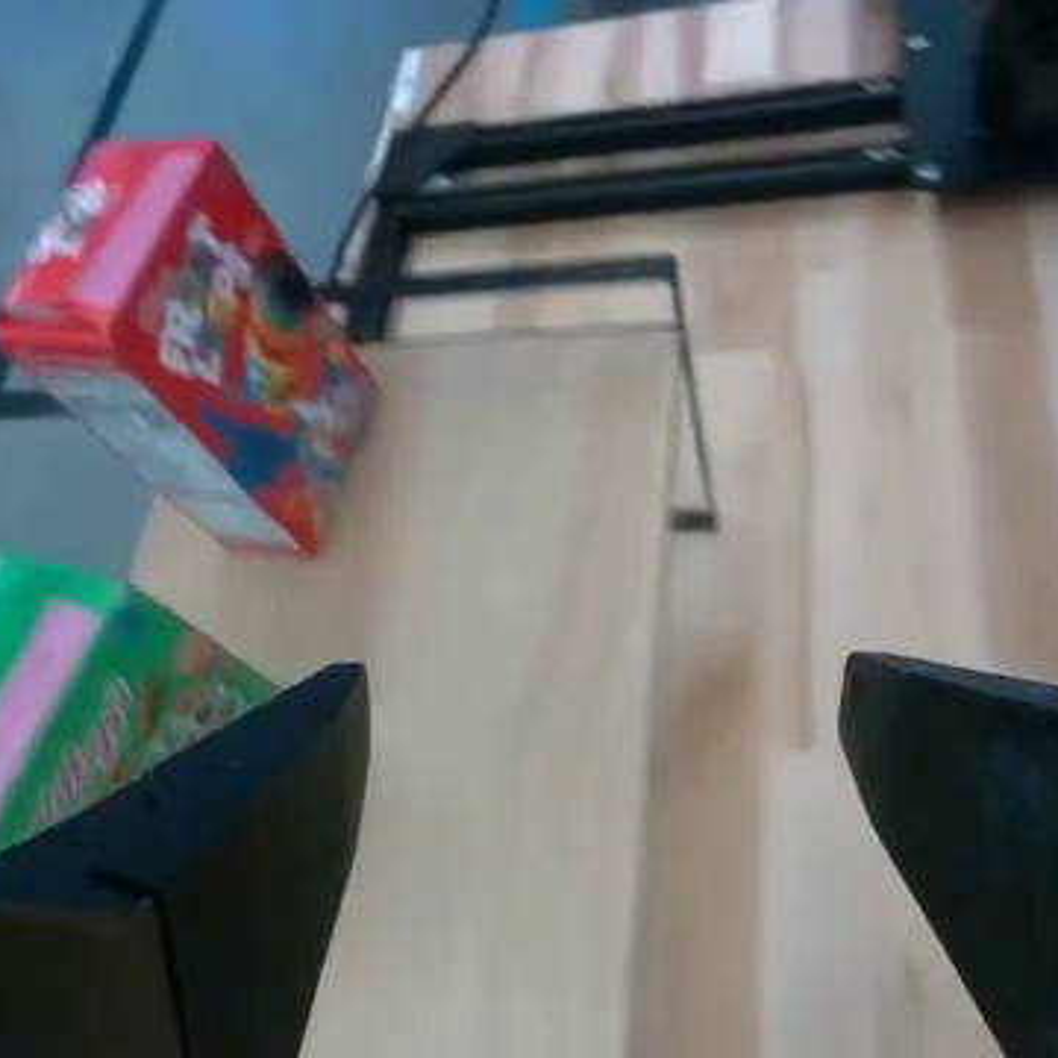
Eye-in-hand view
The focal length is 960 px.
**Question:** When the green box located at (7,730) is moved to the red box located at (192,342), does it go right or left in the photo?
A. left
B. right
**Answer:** B.

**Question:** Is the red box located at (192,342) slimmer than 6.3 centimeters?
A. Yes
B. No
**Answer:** B.

